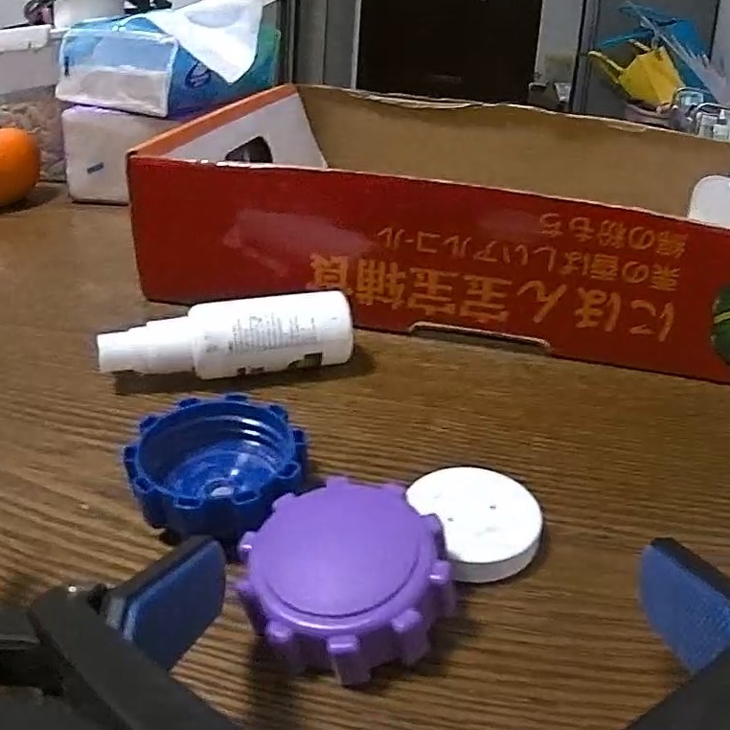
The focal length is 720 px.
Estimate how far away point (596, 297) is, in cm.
28.7
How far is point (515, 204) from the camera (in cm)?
27.1
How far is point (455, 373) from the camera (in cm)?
28.8
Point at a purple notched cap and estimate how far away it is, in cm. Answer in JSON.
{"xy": [349, 581], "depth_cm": 15.9}
